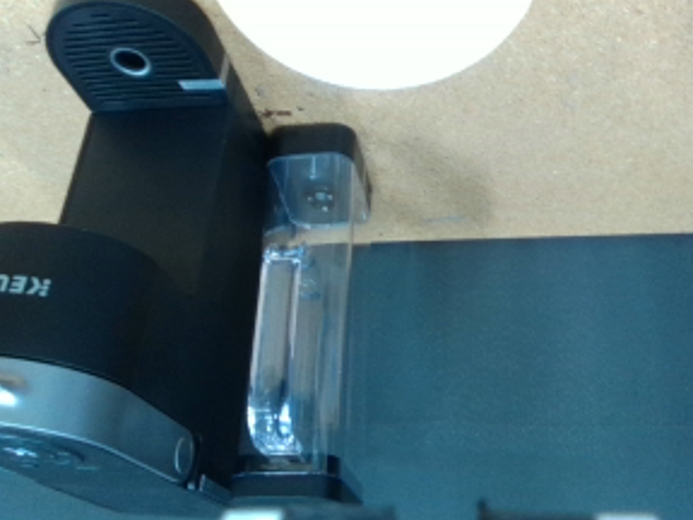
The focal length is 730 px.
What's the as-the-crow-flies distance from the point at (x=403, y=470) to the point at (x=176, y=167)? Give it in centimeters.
35 cm
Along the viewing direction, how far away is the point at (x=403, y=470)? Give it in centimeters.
69 cm
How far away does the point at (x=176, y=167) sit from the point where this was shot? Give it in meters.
0.55 m
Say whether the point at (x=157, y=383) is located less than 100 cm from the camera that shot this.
Yep
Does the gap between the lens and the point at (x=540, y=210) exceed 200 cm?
Nope
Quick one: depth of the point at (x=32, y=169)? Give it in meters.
0.74 m
